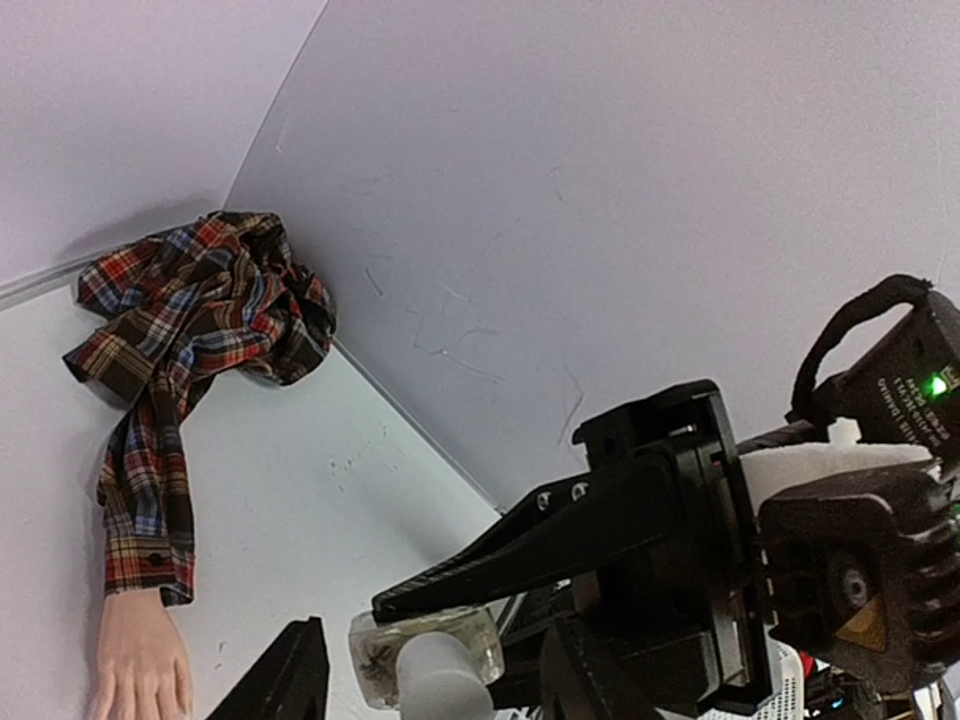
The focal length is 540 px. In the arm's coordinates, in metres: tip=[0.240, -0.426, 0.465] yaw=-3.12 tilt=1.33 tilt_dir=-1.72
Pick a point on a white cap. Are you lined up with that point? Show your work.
White cap: pixel (442, 695)
Spot straight below the gripper: (419, 651)
Error right in the picture ≈ -0.003 m
Error up in the picture ≈ -0.012 m
Picture right, in the arm's axes = (cos(yaw), sin(yaw)) = (cos(-3.12), sin(-3.12)) = (-1.000, -0.022)
Picture up, in the arm's axes = (-sin(yaw), cos(yaw)) = (0.022, -1.000)
Move = error right × picture right + error up × picture up = -0.003 × (-1.000, -0.022) + (-0.012) × (0.022, -1.000) = (0.003, 0.012) m
Target = tip + move = (0.240, -0.426) + (0.003, 0.012) = (0.243, -0.414) m
Distance to move = √(0.003² + 0.012²) = 0.012 m
Lined up (within 0.02 m)? 0.012 < 0.02, so yes
